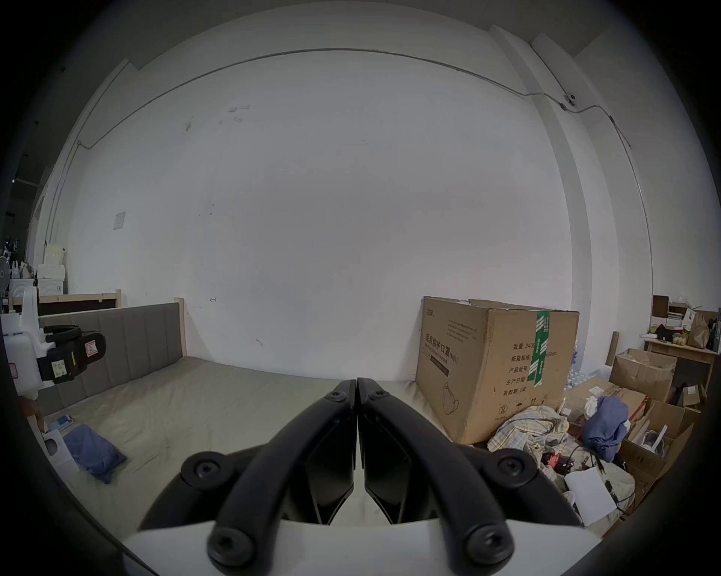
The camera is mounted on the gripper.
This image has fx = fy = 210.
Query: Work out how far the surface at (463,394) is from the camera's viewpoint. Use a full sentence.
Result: From the lens, the surface at (463,394) is about 24.4 in away.
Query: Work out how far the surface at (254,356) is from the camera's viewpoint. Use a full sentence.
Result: From the lens, the surface at (254,356) is about 44.6 in away.
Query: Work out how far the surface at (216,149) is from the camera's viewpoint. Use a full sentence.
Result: From the lens, the surface at (216,149) is about 43.1 in away.
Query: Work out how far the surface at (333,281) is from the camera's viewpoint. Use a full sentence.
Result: From the lens, the surface at (333,281) is about 45.2 in away.
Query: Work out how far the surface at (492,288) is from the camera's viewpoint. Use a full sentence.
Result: From the lens, the surface at (492,288) is about 46.3 in away.
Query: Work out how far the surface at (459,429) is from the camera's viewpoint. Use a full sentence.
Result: From the lens, the surface at (459,429) is about 23.4 in away.
